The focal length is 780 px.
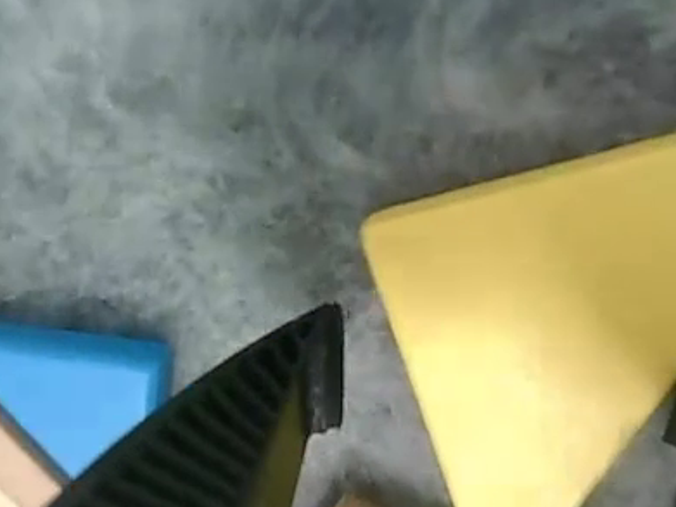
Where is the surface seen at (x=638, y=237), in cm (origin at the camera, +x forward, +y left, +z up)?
(10.3, -4.1, 0.2)

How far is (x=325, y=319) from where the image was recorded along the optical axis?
4.59 inches

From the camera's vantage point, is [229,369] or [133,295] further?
[133,295]

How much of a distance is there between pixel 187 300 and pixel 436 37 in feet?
0.192

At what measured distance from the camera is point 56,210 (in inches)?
5.01

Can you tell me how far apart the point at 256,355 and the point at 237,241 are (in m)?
0.021

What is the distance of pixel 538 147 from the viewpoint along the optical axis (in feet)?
0.357

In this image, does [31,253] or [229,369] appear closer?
[229,369]

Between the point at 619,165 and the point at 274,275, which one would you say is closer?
the point at 619,165

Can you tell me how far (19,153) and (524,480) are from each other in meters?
0.093

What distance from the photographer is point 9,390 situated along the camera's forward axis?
130 millimetres

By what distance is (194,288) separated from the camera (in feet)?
0.422

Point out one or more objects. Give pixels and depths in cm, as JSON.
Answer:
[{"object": "yellow triangle", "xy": [600, 262], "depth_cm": 10.5}, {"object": "light blue triangle", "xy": [56, 383], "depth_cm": 12.9}]

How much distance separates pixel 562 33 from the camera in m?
0.102

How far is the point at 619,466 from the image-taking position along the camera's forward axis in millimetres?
125

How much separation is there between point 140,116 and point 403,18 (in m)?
0.042

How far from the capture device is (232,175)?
120 millimetres

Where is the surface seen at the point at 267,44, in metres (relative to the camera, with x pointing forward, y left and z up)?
(0.111, 0.010, 0.030)
